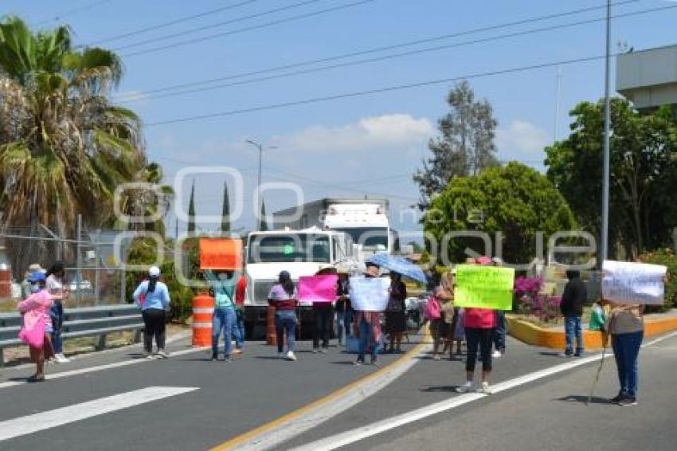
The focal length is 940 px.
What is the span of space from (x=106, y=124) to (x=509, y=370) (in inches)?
533

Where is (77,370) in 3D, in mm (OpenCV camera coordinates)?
(-4125, 2298, 14898)

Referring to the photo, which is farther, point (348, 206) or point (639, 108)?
point (639, 108)

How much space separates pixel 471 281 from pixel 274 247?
1173cm

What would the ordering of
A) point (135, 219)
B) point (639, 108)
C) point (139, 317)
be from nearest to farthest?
point (139, 317) < point (135, 219) < point (639, 108)

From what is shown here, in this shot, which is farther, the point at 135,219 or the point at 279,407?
the point at 135,219

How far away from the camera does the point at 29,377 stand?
13.9 metres

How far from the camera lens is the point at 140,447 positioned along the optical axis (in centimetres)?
845

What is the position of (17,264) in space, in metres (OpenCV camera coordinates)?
(-7.37, 0.91, 21.66)

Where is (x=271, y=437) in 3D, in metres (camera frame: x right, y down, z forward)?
(-0.64, 2.02, 9.02)

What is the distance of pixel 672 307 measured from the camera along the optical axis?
3017 centimetres

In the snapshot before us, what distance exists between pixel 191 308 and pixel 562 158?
17854 mm

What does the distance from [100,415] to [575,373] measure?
7.60m

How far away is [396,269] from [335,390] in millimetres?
6347

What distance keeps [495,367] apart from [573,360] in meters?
2.12

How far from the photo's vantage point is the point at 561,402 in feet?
36.7

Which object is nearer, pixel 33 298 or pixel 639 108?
pixel 33 298

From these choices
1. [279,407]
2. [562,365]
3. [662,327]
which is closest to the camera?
[279,407]

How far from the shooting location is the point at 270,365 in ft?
51.1

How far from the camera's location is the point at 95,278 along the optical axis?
2117 centimetres

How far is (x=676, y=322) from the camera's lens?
2536 cm

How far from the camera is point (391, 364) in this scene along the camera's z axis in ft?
51.9

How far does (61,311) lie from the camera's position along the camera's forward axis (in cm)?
1641
